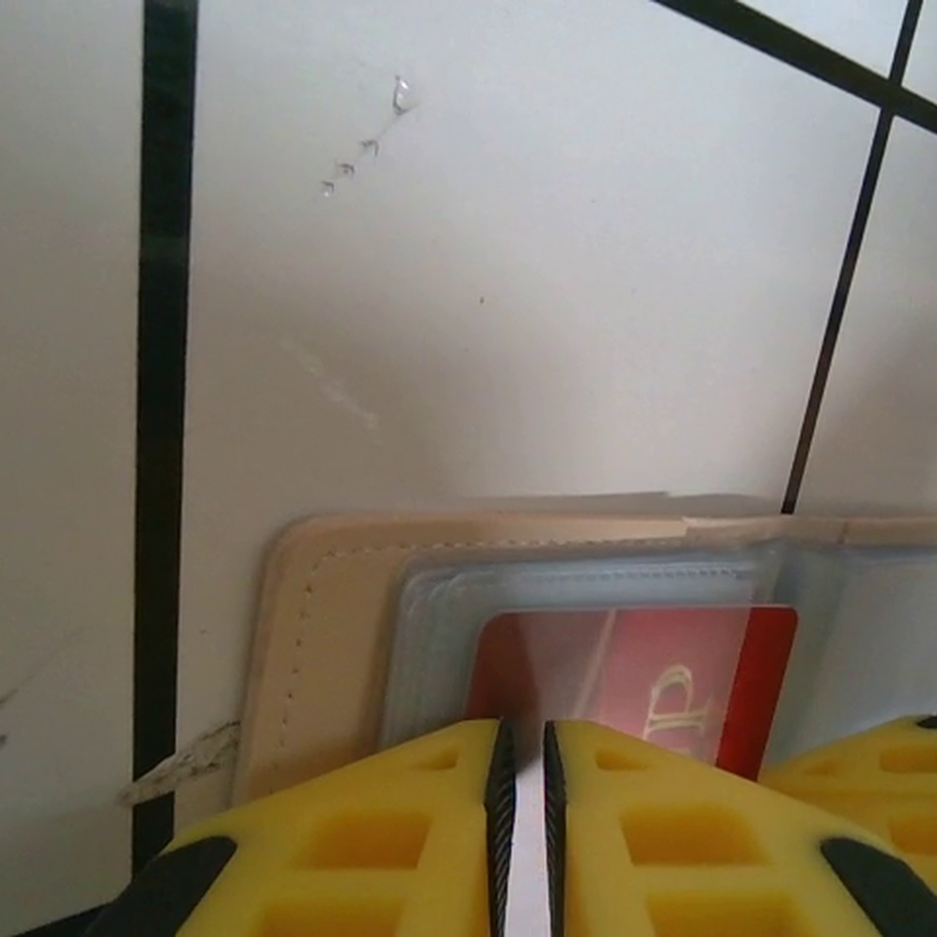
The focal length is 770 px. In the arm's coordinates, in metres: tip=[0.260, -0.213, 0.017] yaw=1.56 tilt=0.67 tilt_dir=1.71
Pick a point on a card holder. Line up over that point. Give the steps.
Card holder: pixel (325, 625)
Where the gripper would land: (520, 747)
Gap right in the image: about -0.021 m
Gap up in the image: about 0.023 m
Image right, in the arm's axes = (cos(yaw), sin(yaw)) = (cos(1.56), sin(1.56)) = (0.011, 1.000)
Image up, in the arm's axes = (-sin(yaw), cos(yaw)) = (-1.000, 0.011)
Move = gap right * image right + gap up * image up = -0.021 * (0.011, 1.000) + 0.023 * (-1.000, 0.011) = (-0.023, -0.021) m
Target = tip + move = (0.260, -0.213) + (-0.023, -0.021) = (0.237, -0.234) m
Distance to move = sqrt((-0.023)^2 + (-0.021)^2) = 0.031 m
Already lined up (within 0.02 m)? 0.031 >= 0.02, so no
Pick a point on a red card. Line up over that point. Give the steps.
Red card: pixel (647, 674)
Where the gripper would land: (520, 747)
Gap right in the image: about 0.020 m
Gap up in the image: about 0.003 m
Image right, in the arm's axes = (cos(yaw), sin(yaw)) = (cos(1.56), sin(1.56)) = (0.011, 1.000)
Image up, in the arm's axes = (-sin(yaw), cos(yaw)) = (-1.000, 0.011)
Move = gap right * image right + gap up * image up = 0.020 * (0.011, 1.000) + 0.003 * (-1.000, 0.011) = (-0.003, 0.020) m
Target = tip + move = (0.260, -0.213) + (-0.003, 0.020) = (0.257, -0.193) m
Distance to move = sqrt((-0.003)^2 + 0.020^2) = 0.02022 m
Already lined up (within 0.02 m)? 0.02022 >= 0.02, so no
